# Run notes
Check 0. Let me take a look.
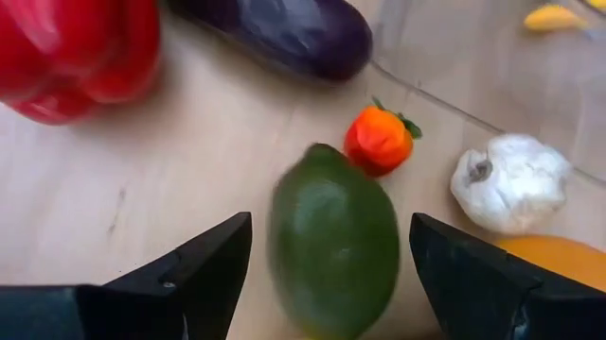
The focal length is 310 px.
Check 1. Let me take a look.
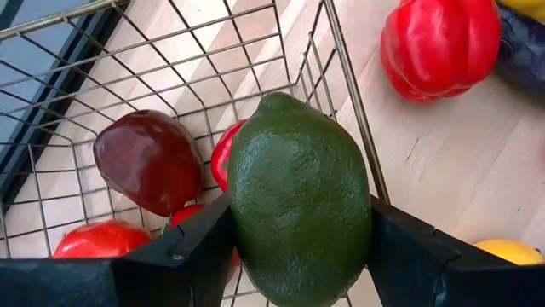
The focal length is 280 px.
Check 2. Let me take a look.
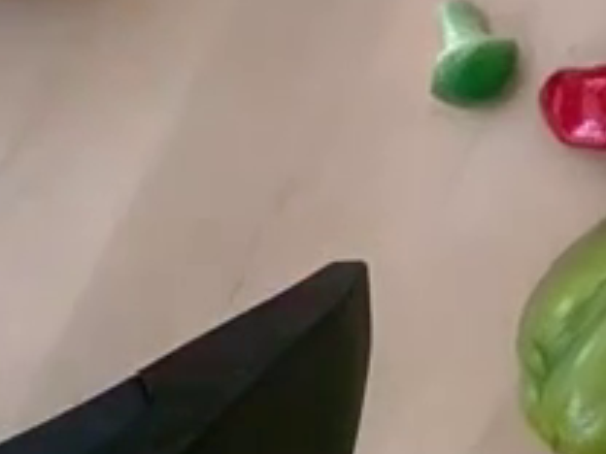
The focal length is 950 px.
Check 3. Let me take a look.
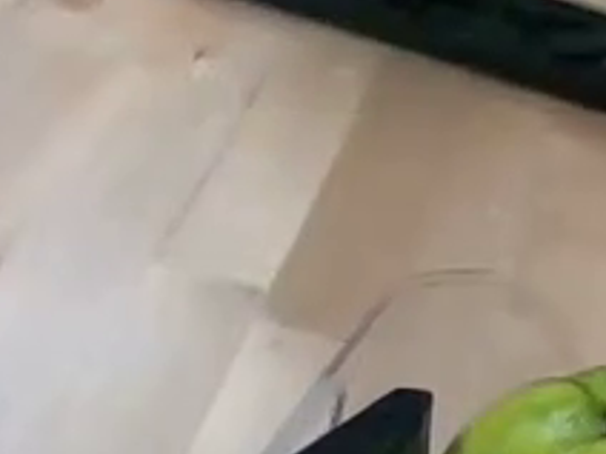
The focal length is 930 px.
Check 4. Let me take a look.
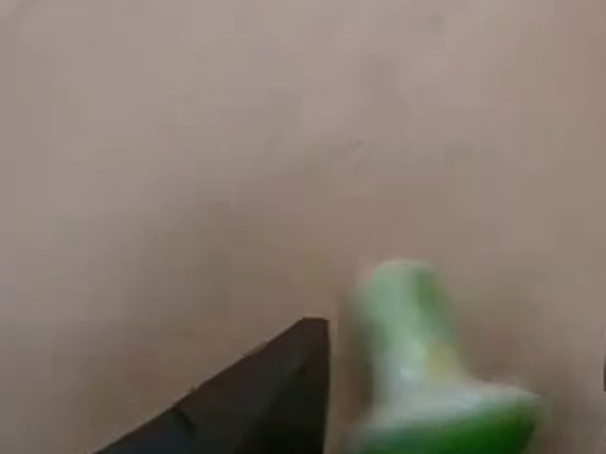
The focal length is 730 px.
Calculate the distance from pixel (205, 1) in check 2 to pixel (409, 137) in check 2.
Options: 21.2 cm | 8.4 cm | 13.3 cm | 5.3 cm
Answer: 8.4 cm
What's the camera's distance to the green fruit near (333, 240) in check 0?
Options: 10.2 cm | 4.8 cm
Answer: 10.2 cm
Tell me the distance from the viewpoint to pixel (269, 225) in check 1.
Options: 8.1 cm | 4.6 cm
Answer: 8.1 cm
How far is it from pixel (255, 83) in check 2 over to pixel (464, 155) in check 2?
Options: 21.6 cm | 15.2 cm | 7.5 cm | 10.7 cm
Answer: 7.5 cm
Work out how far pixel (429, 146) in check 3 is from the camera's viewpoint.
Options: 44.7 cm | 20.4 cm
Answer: 44.7 cm
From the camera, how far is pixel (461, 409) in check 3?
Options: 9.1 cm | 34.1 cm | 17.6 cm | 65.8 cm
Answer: 34.1 cm
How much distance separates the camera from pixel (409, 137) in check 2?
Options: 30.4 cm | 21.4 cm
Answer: 30.4 cm
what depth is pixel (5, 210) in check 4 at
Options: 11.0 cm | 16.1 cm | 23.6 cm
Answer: 11.0 cm
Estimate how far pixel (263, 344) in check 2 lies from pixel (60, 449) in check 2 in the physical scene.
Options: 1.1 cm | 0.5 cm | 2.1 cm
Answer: 2.1 cm
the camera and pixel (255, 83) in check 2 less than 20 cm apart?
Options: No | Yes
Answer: No
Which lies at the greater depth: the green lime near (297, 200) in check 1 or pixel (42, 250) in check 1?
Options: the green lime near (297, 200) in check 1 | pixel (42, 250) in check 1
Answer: pixel (42, 250) in check 1
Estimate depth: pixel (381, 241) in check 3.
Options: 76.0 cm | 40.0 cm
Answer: 40.0 cm
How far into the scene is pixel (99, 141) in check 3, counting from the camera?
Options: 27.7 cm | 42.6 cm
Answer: 42.6 cm
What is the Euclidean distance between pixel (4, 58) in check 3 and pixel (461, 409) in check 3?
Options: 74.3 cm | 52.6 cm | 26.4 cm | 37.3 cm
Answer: 26.4 cm
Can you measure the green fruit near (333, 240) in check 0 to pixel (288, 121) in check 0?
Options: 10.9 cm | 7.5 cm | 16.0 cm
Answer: 7.5 cm
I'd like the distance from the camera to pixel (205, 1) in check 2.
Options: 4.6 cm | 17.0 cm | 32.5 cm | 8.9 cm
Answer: 32.5 cm
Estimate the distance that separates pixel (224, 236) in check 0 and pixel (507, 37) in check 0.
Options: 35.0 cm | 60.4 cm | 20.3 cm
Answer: 20.3 cm
